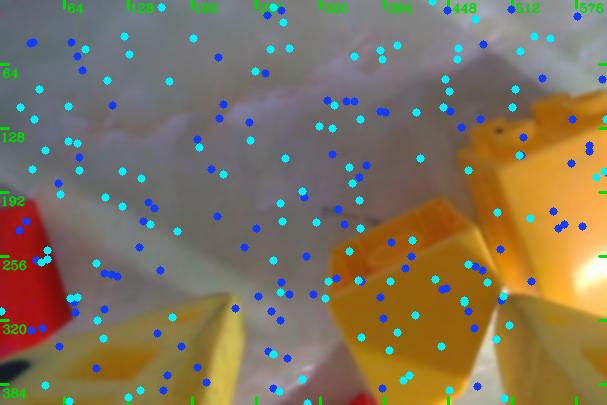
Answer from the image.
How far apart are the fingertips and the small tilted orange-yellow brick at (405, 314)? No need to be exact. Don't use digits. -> eleven millimetres
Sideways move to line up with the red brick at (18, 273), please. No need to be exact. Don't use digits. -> left by seventy-seven millimetres
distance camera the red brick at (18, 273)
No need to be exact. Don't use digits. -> one hundred two millimetres
